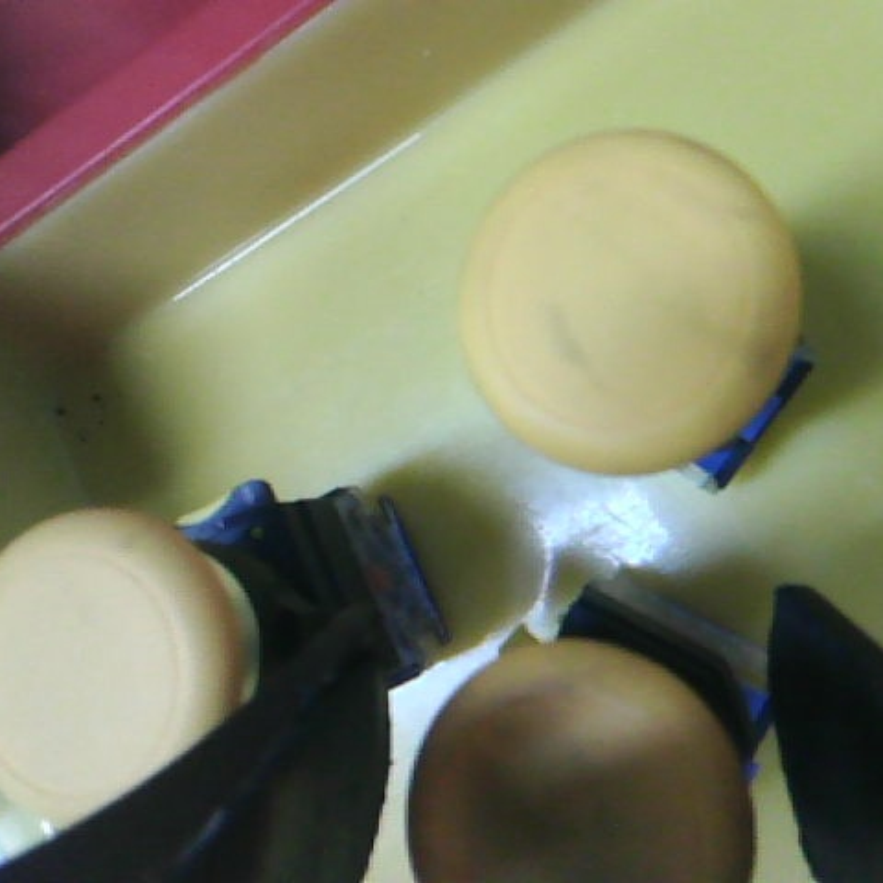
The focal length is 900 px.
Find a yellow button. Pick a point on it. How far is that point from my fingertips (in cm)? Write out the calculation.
Where the fingertips would meet: at (591, 668), depth ≈ 11.7 cm
Yellow button: at (630, 298), depth ≈ 9.8 cm
Forward = object depth - fingertip depth = 9.8 - 11.7 = -1.9 cm
Right of the fingertips ≈ 0.4 cm
Down from the fingertips ≈ -4.5 cm
Distance = √(forward² + right² + down²) = √((-1.9)² + 0.4² + (-4.5)²) = 4.9 cm
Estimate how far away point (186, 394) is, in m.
0.20
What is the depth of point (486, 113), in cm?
18.4
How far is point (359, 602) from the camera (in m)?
0.15
